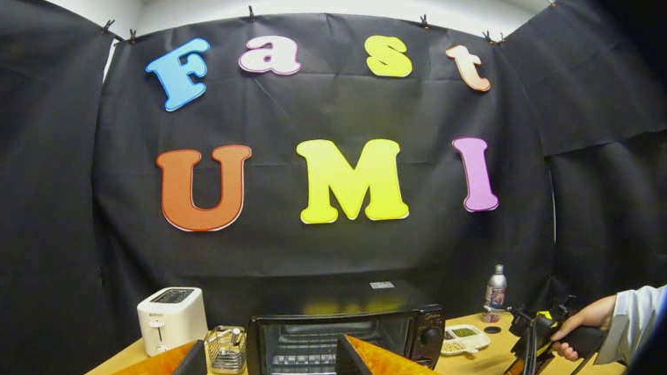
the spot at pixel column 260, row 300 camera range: 793 millimetres.
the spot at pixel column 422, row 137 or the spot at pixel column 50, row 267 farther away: The spot at pixel column 422, row 137.
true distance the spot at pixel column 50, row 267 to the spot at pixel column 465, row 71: 1794 millimetres.
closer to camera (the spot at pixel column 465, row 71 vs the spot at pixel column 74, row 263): The spot at pixel column 74, row 263.
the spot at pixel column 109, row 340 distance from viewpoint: 615 millimetres.
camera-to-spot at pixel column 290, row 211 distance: 872 millimetres.
